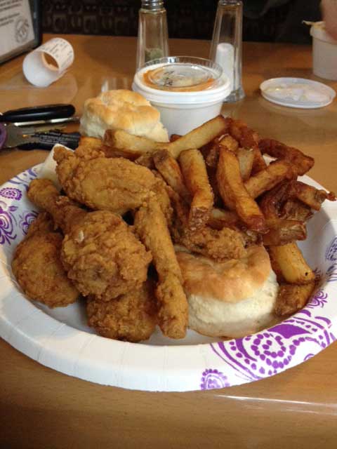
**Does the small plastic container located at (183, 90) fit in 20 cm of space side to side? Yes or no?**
Yes.

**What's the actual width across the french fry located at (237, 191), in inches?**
0.7 in or so.

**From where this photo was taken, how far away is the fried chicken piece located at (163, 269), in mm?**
The camera is 481 mm from the fried chicken piece located at (163, 269).

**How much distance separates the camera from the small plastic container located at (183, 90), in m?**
Depth: 0.664 m.

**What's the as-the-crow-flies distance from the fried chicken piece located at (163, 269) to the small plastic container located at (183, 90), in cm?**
About 24.4 cm, straight-line.

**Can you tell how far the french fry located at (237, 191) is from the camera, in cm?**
It's about 50.5 cm away.

